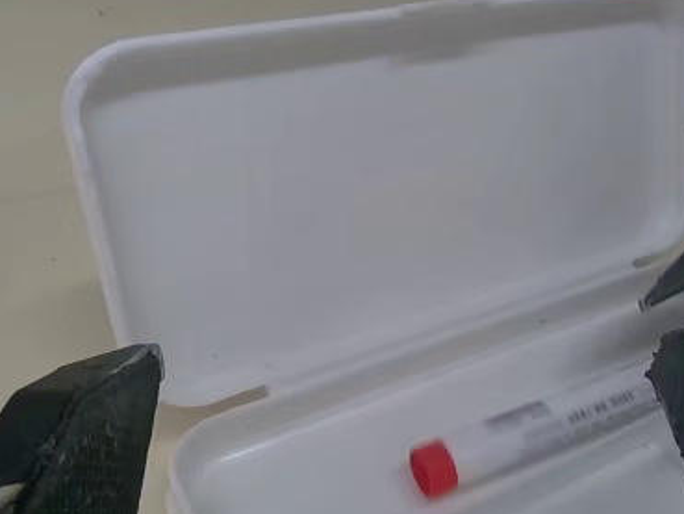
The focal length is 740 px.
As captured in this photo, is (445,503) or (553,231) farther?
(553,231)

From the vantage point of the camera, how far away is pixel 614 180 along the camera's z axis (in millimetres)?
249

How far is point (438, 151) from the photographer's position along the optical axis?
0.215 m

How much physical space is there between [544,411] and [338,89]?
0.372ft

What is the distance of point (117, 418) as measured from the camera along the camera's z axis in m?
0.086

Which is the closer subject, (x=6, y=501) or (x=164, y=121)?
(x=6, y=501)

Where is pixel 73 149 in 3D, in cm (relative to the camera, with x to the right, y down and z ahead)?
(-6.0, -2.4, 16.8)

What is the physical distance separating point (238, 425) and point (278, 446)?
13mm

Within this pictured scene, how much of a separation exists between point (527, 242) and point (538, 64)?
56mm

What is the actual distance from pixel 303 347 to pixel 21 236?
119 mm

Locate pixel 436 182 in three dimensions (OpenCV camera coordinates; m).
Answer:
(0.028, -0.022, 0.218)

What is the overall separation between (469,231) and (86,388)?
0.166m

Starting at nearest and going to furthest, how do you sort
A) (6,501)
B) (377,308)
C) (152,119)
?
(6,501) < (152,119) < (377,308)

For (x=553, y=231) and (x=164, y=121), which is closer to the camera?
(x=164, y=121)

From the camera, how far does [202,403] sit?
0.656ft

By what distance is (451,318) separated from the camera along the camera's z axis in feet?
0.775

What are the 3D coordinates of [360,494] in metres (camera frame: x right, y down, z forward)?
(0.005, 0.065, 0.197)

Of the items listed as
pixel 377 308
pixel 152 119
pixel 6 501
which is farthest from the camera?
pixel 377 308

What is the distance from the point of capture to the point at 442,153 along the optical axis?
0.709 feet

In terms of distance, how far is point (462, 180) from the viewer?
0.222m

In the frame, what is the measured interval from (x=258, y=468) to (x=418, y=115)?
0.354ft

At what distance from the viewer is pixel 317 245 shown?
0.205m

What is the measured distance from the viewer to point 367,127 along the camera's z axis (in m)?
0.203
